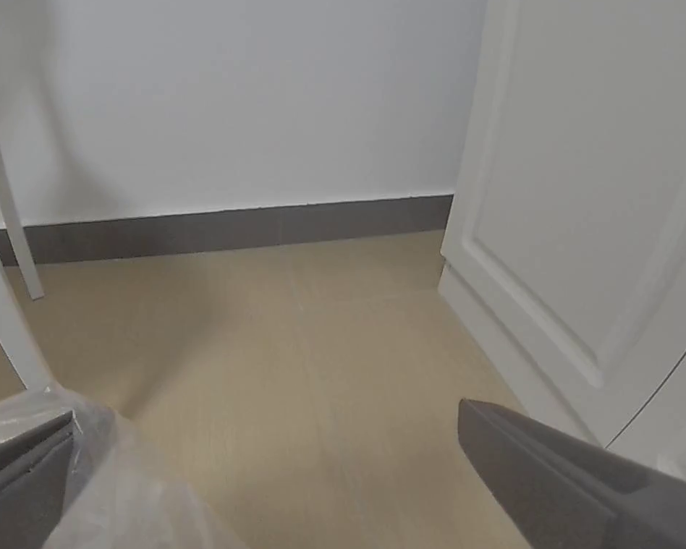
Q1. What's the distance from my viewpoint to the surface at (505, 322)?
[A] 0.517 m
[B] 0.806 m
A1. [A] 0.517 m

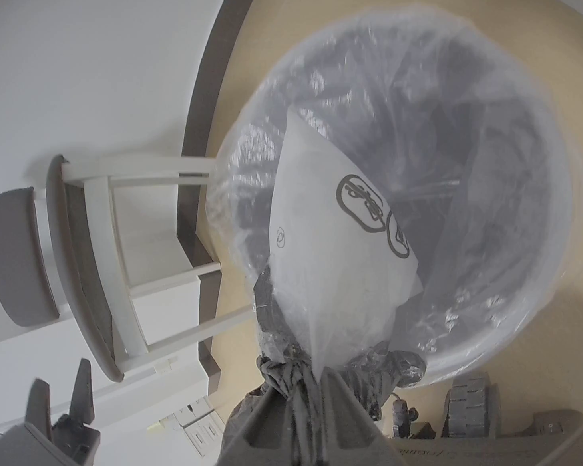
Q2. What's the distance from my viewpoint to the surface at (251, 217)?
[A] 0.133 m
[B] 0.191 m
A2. [B] 0.191 m

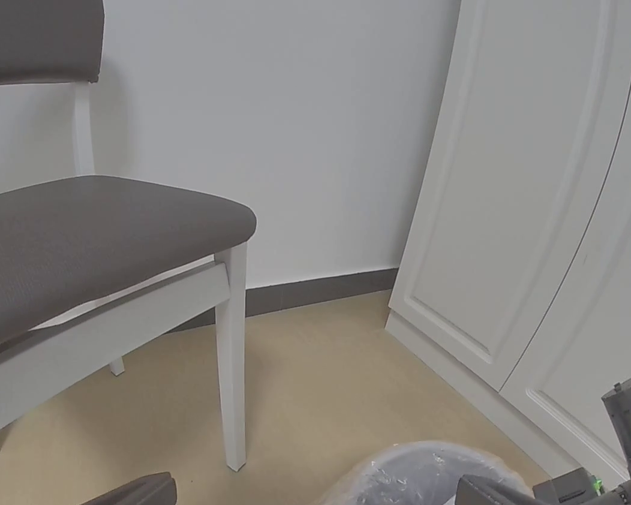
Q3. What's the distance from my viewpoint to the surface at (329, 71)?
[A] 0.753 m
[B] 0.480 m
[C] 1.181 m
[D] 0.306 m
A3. [A] 0.753 m

